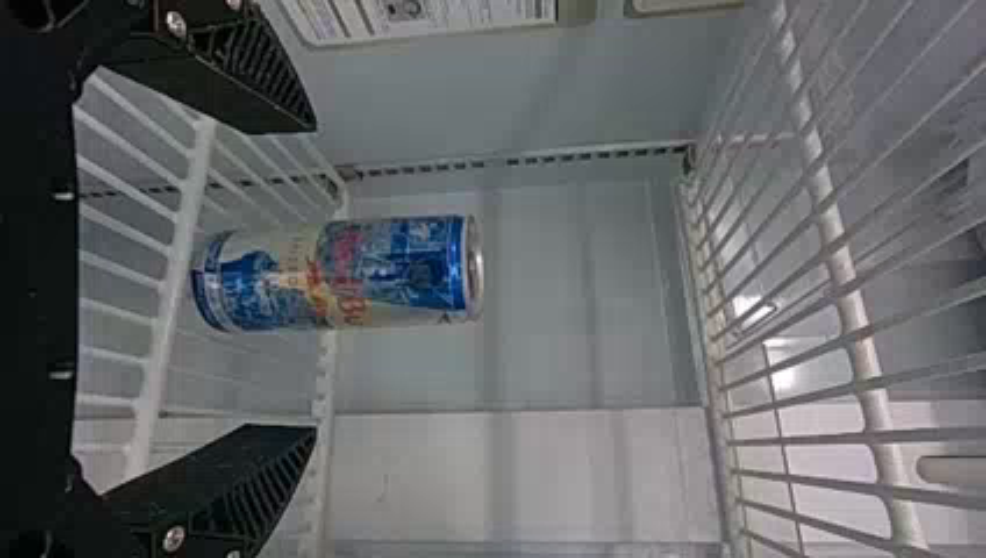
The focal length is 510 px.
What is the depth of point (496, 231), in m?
0.418
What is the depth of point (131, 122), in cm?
34.7
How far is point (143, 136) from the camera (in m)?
0.361
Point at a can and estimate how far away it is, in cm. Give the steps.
Pixel: (368, 273)
Endpoints: (334, 221), (340, 328)
Span in the image = √((340 - 334)² + (328 - 221)²) = 107 px
Real span ≈ 5.1 cm
Depth = focal length × real span / span in the image = 510 × 5.1 / 107 = 24.3 cm
